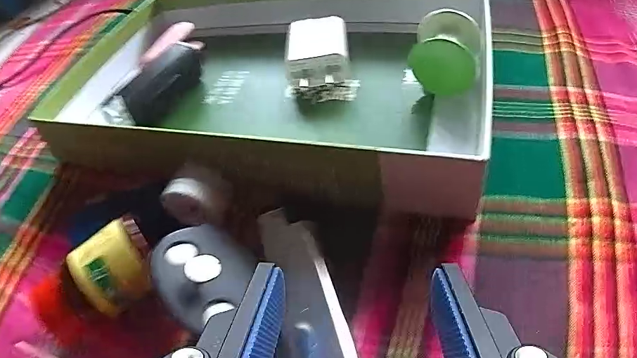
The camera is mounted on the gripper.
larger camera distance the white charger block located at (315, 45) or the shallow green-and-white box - the white charger block
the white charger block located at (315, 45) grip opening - 3.3 centimeters
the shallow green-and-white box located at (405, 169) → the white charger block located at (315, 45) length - 10.4 centimeters
